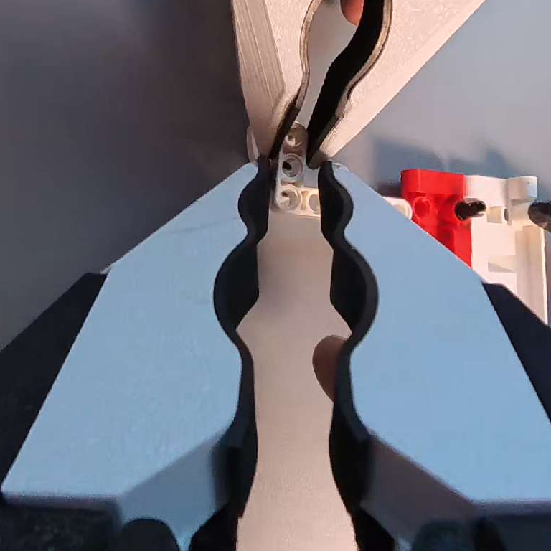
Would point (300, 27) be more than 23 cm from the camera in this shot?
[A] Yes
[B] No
B
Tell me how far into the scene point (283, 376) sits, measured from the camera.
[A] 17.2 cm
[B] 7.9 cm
A
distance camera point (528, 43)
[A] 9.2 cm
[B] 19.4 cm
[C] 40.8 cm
B
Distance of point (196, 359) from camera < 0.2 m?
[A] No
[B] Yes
B
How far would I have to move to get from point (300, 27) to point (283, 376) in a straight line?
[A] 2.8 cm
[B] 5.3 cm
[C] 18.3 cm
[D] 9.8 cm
D
